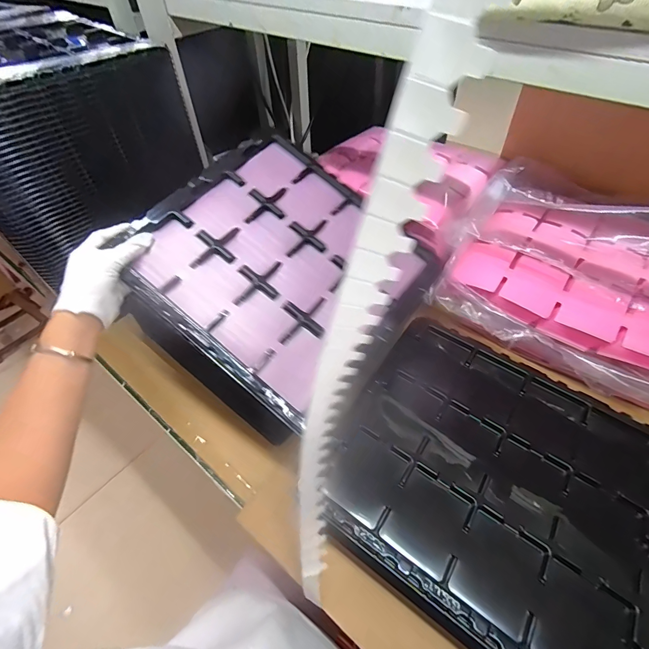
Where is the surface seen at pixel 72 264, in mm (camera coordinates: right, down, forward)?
(-309, -74, 436)

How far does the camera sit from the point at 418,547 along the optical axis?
0.40 meters

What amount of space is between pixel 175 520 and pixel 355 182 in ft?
3.75

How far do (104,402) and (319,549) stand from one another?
3.792ft

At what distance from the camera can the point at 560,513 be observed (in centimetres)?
40.9

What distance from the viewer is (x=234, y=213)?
1.707 feet

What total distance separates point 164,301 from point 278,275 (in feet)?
0.51

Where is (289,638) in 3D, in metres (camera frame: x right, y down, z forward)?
(-0.037, 0.327, 0.371)

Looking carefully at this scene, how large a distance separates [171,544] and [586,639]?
110.2 centimetres

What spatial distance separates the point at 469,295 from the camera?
54.3 centimetres

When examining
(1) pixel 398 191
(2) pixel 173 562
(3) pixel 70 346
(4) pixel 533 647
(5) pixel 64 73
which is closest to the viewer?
(1) pixel 398 191

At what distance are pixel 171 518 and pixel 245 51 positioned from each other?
1.34 metres

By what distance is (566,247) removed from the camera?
1.885ft

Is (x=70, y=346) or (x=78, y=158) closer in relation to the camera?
(x=70, y=346)

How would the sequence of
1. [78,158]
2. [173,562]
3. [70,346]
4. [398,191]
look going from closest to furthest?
[398,191]
[70,346]
[78,158]
[173,562]

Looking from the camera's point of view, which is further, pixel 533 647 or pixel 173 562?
pixel 173 562

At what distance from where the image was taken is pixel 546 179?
648mm

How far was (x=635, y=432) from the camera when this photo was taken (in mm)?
486

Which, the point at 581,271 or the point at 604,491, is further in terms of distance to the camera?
the point at 581,271

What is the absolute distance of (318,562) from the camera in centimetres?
40.2

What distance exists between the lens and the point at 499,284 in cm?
55.1

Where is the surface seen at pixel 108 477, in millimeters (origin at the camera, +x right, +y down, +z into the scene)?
(-738, 523, 1218)

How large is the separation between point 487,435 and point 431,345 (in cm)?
14.8
